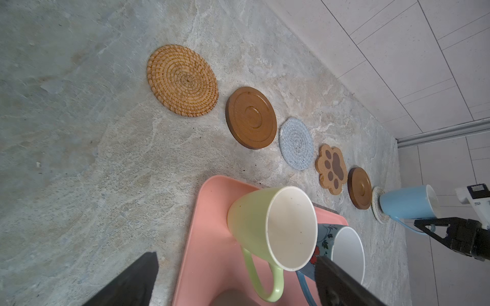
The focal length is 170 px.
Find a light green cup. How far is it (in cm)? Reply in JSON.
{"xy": [279, 207], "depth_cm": 23.7}
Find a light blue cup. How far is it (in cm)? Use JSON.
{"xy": [412, 202], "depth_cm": 47.2}
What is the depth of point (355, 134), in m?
0.543
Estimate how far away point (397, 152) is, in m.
0.794
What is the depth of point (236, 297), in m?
0.236
